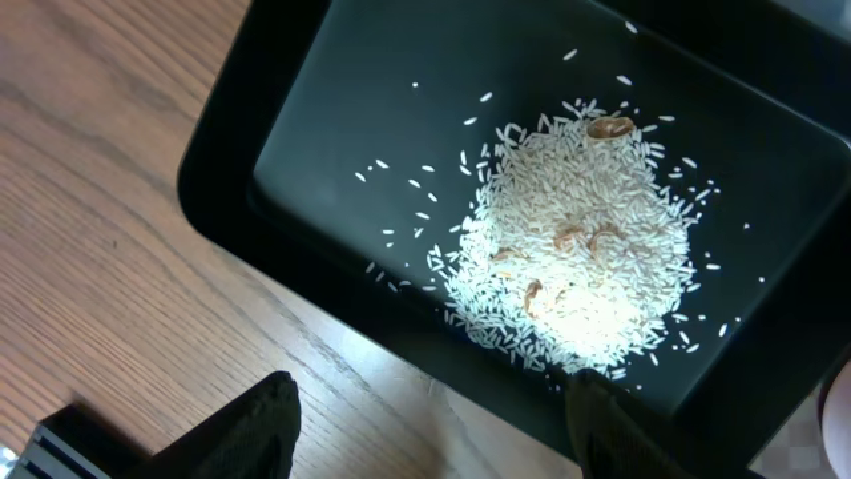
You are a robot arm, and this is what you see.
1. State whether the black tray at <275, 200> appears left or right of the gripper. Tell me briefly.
left
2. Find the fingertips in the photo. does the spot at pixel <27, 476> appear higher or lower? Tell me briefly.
In the photo, the spot at pixel <27, 476> appears lower than the fingertips.
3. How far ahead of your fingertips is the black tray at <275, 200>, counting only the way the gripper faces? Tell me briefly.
Approximately 14.2 centimeters.
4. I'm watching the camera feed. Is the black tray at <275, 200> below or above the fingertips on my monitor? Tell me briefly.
In the photo, the black tray at <275, 200> is above the fingertips.
